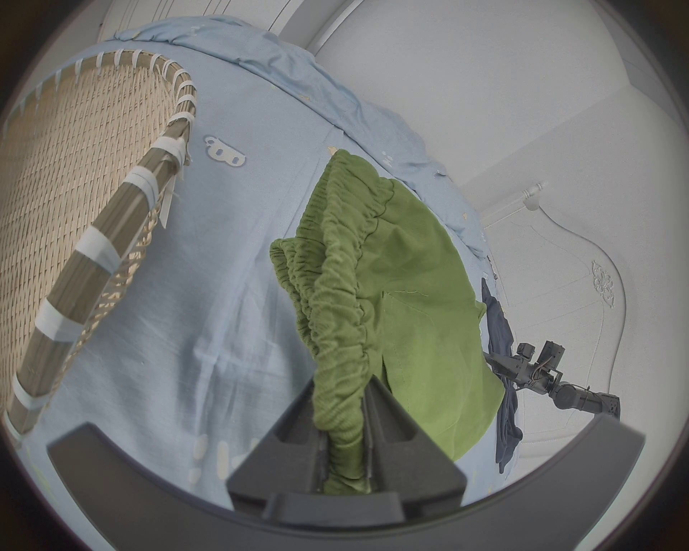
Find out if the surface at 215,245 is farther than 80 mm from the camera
Yes.
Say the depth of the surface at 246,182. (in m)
I'd estimate 0.154 m.
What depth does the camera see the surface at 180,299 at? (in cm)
Looks like 9.2 cm.
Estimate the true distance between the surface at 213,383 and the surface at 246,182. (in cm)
Just about 16.8 cm.
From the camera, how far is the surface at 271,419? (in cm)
9.9 cm from the camera.
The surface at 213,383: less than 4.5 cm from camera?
No.
